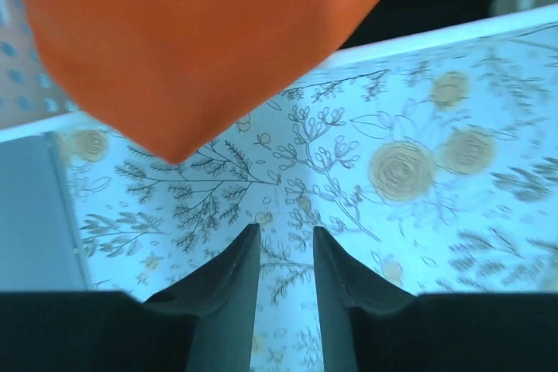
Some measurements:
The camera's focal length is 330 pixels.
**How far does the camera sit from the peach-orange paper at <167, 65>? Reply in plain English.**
About 0.126 m from the camera.

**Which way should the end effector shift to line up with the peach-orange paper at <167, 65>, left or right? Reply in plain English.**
Left.

